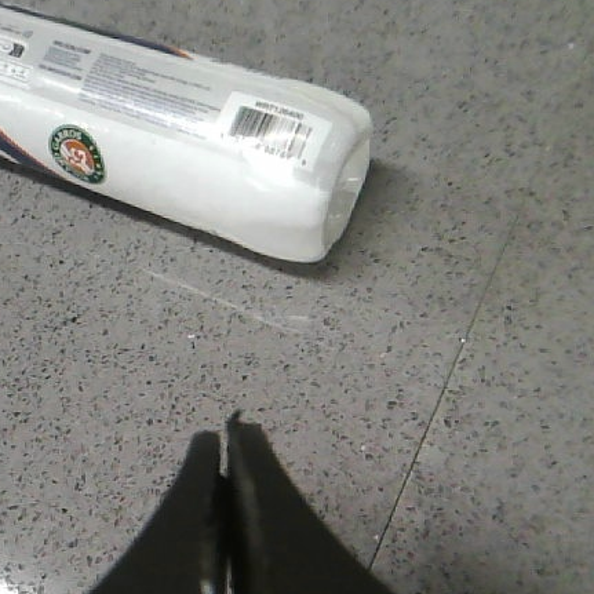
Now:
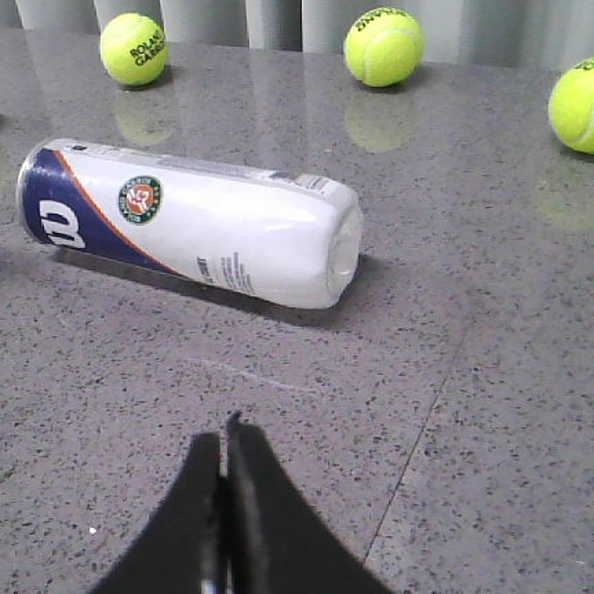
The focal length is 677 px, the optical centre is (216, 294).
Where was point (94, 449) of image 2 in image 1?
[77, 413]
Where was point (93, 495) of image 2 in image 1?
[80, 472]
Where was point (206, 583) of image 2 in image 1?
on the gripper
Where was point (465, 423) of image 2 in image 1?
[491, 383]
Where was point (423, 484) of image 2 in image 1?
[441, 463]
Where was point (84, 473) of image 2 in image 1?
[69, 444]
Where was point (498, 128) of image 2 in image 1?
out of view
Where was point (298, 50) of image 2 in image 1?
out of view
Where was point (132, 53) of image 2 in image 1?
out of view
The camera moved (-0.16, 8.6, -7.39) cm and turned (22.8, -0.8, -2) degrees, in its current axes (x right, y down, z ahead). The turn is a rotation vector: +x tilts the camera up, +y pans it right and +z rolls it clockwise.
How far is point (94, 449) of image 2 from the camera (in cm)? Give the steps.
Match in image 1: (77, 413)
Lens distortion: small
With the camera's turn undone = (77, 413) rotated by (-22.8, 0.8, 2) degrees = (54, 723)
Disparity in y = 723 − 449 = 274 px
Pixels from centre = 723 − 294 = 429 px
Depth = (focal length × move down − pixels from centre × move ahead) / disparity = (677 × 8.6 − 429 × (-7.39)) / 274 = (5822.2 − (-3170.31)) / 274 = 8992.51 / 274 = 32.8 cm
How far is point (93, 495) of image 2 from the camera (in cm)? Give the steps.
Match in image 1: (80, 472)
Lens distortion: small
With the camera's turn undone = (80, 472) rotated by (-22.8, 0.8, 2) degrees = (49, 806)
Disparity in y = 806 − 495 = 311 px
Pixels from centre = 806 − 294 = 512 px
Depth = (focal length × move down − pixels from centre × move ahead) / disparity = (677 × 8.6 − 512 × (-7.39)) / 311 = (5822.2 − (-3783.68)) / 311 = 9605.88 / 311 = 30.9 cm
